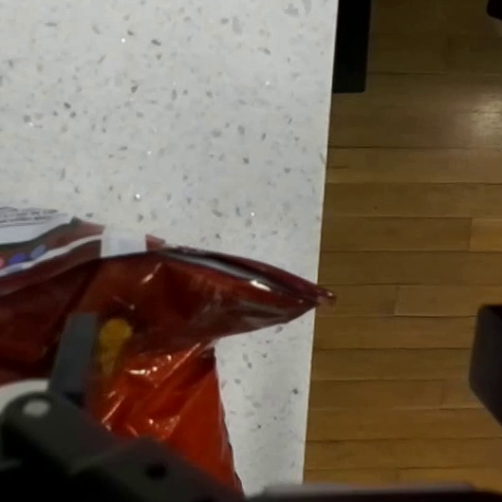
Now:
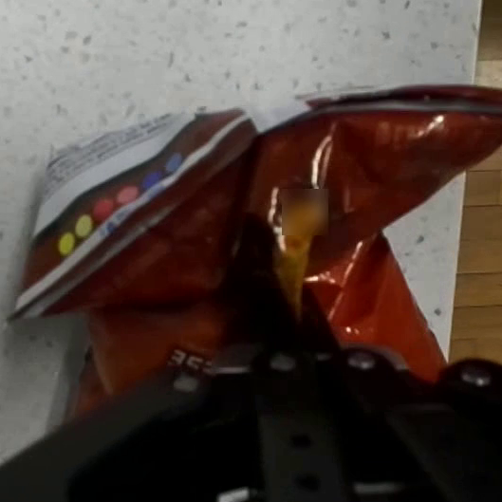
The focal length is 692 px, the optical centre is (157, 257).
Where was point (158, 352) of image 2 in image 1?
hidden
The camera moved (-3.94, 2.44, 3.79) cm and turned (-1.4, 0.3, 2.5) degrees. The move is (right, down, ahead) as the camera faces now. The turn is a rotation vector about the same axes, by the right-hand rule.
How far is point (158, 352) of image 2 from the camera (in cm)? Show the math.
In image 1: hidden, so can't triangulate
Estimated depth ≈ 16.3 cm
